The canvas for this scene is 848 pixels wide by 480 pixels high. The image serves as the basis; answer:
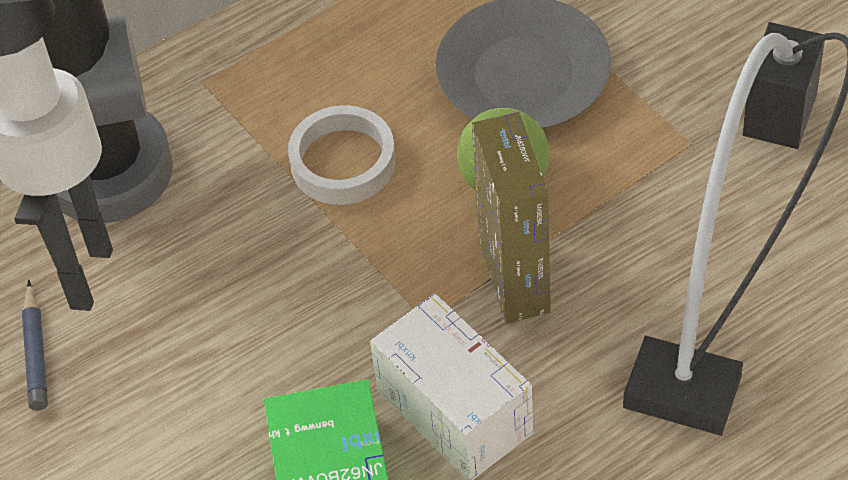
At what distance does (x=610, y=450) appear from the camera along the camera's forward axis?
5.577 feet

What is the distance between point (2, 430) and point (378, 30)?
531 mm

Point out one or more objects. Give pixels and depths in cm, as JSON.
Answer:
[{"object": "box", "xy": [453, 386], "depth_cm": 165.4}]

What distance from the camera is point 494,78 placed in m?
1.932

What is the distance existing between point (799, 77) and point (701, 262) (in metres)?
0.224

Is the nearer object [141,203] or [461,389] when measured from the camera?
[461,389]

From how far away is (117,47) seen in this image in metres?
1.751

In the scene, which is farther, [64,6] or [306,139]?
[306,139]

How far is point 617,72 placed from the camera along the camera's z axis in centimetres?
193.5

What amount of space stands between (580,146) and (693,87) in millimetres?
126

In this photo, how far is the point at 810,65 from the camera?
181.5cm

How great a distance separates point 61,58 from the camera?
1.731 meters

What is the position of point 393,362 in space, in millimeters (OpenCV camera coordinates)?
(-25, 99, 1671)

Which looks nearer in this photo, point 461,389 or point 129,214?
point 461,389

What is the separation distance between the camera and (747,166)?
1.862 meters

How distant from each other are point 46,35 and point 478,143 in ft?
1.211

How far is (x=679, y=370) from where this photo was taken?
1.700 metres

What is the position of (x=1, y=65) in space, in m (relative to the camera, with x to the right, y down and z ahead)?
(-0.268, -0.111, 1.316)
